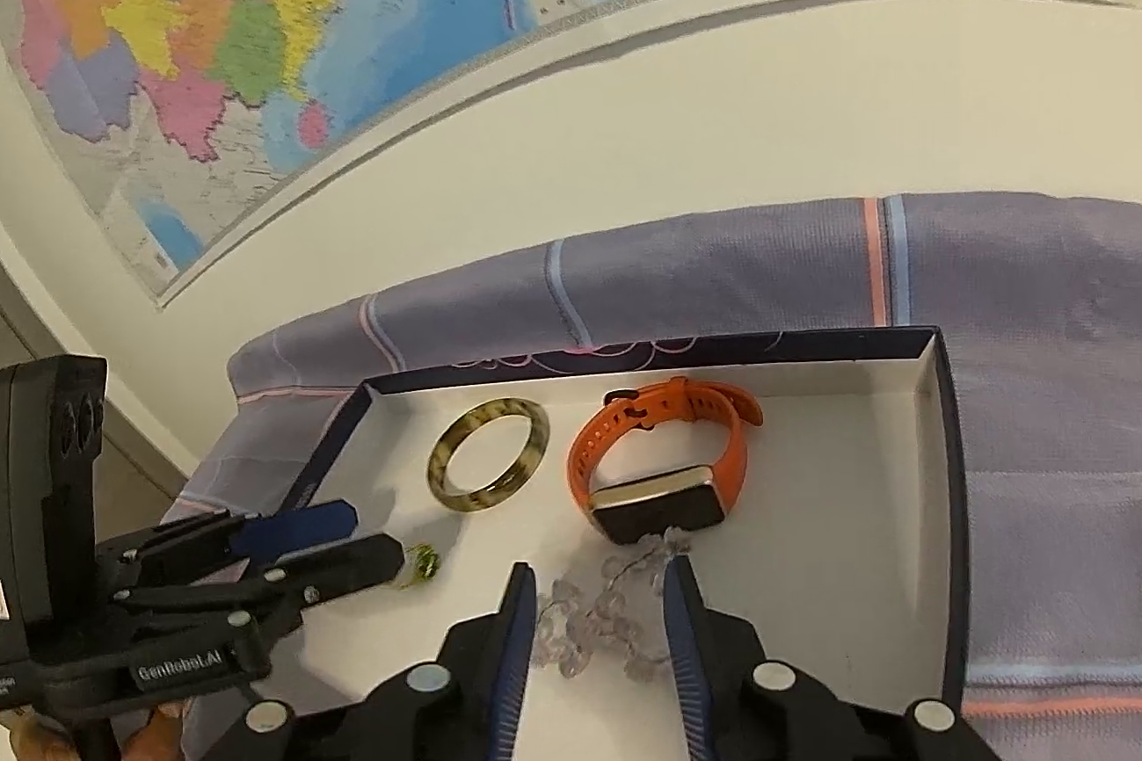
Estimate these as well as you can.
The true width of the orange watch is 6.7 centimeters.
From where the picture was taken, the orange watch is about 16.8 centimeters away.
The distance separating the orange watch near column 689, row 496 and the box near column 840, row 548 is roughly 5.2 centimeters.
